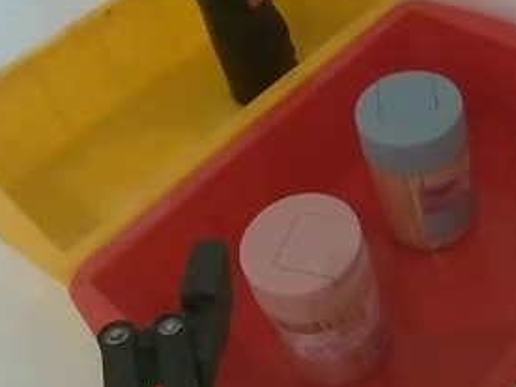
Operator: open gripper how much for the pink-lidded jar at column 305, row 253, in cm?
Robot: 4.3 cm.
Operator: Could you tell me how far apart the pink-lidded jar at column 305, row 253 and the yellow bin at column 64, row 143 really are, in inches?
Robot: 10.5 in.
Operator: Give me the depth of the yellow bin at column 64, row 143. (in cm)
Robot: 48.7 cm.
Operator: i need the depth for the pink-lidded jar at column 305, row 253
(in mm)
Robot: 287 mm.
